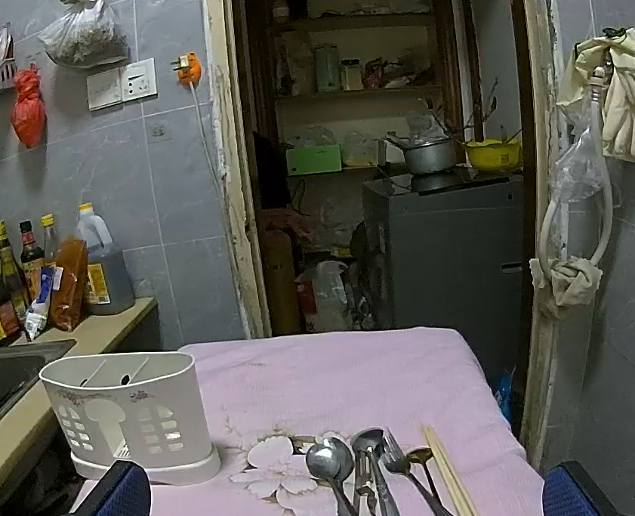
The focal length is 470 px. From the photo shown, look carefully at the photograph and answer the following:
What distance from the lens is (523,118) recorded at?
1.034m

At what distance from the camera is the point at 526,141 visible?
3.393ft

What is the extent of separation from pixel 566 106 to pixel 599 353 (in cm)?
58.6

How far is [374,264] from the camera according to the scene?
171.2 cm

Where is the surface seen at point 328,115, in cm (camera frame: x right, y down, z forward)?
(4.6, -70.8, 222.5)

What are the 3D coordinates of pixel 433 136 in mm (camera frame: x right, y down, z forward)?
(524, -576, 2066)

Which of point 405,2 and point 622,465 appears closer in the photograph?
point 622,465

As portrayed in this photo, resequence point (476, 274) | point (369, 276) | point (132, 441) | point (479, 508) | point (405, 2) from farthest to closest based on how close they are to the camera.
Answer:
point (405, 2) > point (369, 276) > point (476, 274) > point (132, 441) > point (479, 508)

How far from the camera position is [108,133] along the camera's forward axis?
0.961 metres

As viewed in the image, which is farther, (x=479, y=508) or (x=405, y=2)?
(x=405, y=2)

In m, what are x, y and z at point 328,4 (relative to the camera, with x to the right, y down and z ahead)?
(0.035, -1.278, 2.078)

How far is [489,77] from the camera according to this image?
5.668ft

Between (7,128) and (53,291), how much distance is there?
0.460 metres

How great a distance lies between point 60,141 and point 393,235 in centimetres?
94.8

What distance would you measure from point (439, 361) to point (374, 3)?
202.5cm

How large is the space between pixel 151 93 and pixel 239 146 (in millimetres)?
237

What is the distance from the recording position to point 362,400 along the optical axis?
1.817ft

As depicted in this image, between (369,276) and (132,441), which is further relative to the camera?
(369,276)

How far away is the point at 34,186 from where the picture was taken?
0.994 m

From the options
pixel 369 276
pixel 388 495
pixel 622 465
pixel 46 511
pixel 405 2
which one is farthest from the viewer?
pixel 405 2

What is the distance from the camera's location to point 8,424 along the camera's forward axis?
55.1cm

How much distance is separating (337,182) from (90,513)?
219.0cm

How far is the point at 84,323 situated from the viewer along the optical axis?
3.045 feet
